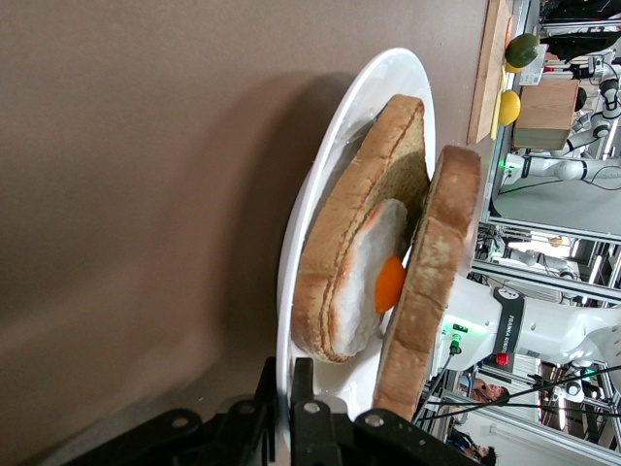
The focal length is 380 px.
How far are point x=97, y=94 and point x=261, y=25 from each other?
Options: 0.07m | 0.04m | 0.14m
0.07m
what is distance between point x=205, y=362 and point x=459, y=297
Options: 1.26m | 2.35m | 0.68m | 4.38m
0.68m
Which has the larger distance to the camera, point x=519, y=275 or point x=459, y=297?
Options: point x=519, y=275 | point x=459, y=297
point x=519, y=275
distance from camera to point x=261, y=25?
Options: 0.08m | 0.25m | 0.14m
0.14m
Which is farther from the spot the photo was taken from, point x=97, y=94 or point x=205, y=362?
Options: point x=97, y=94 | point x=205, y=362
point x=205, y=362
